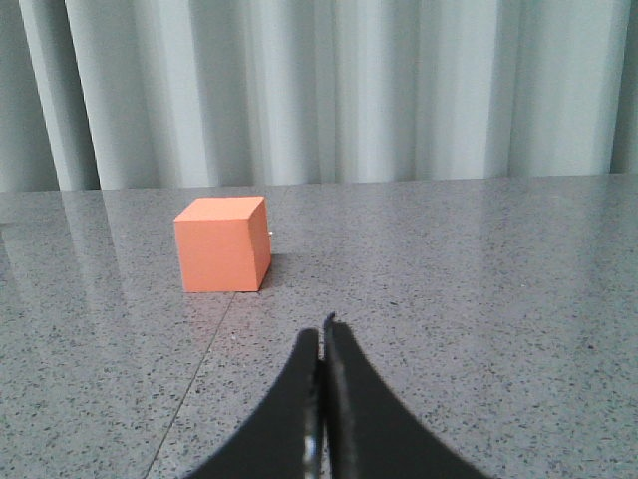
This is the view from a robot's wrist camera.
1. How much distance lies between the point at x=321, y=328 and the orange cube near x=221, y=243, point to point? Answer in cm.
10.7cm.
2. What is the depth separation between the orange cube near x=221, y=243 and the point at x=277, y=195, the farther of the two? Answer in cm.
28.2cm.
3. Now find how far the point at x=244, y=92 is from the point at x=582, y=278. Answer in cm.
50.1cm.
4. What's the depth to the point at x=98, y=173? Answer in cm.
73.3cm.
